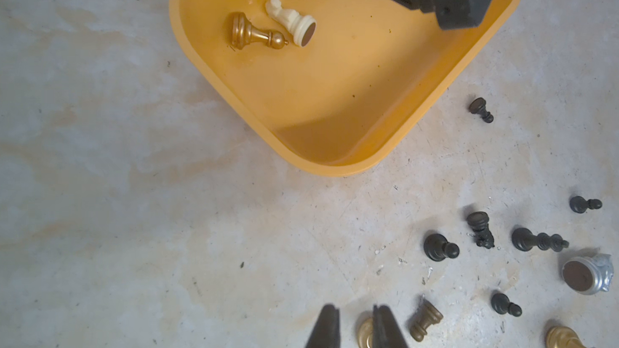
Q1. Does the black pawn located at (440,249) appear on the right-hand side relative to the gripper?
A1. Yes.

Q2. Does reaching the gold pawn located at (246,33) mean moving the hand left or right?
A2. Left, that's it.

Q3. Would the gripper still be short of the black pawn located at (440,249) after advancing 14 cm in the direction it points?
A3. No.

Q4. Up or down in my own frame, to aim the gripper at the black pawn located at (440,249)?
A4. Shift down.

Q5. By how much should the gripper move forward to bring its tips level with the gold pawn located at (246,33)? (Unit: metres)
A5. Estimated 0.169 m.

